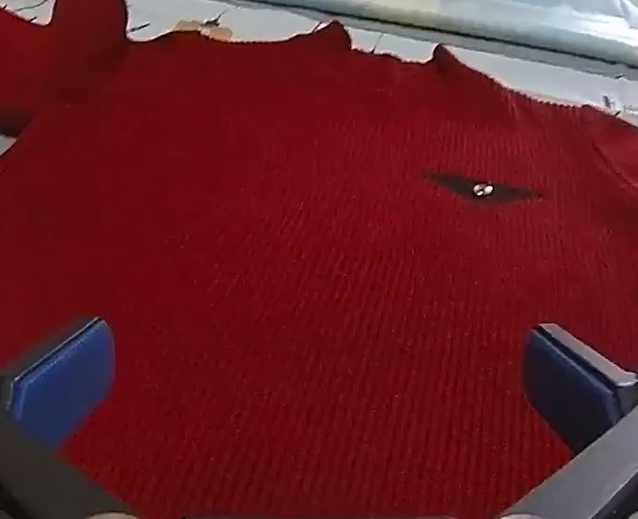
The estimated depth of the spot at pixel (256,68) from the camera is 0.556 m.
The estimated depth of the spot at pixel (162,300) from the camera is 0.365 m.
The estimated depth of the spot at pixel (331,242) from the camera is 0.404 m.
The estimated depth of the spot at pixel (230,453) from the camera is 0.294 m.
The estimated depth of the spot at pixel (159,346) from the camera is 0.341 m.
